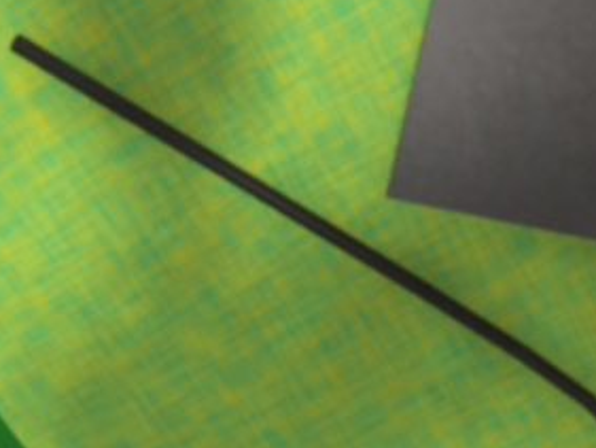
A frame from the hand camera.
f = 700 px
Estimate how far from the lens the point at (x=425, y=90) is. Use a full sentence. The point at (x=425, y=90) has a depth from the camera of 0.231m.
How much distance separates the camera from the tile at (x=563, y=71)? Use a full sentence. Seen from the camera, the tile at (x=563, y=71) lies at a depth of 0.227m.
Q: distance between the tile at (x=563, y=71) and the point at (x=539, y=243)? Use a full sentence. The point at (x=539, y=243) lies at a distance from the tile at (x=563, y=71) of about 0.058m.
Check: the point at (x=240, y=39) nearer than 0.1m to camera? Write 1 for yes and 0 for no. 0
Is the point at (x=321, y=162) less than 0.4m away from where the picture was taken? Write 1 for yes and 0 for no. 1
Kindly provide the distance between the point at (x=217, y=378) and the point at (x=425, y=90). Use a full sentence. The real-world distance between the point at (x=217, y=378) and the point at (x=425, y=90) is approximately 0.129m.
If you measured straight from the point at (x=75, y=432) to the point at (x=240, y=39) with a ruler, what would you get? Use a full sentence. The distance of the point at (x=75, y=432) from the point at (x=240, y=39) is about 0.160m.
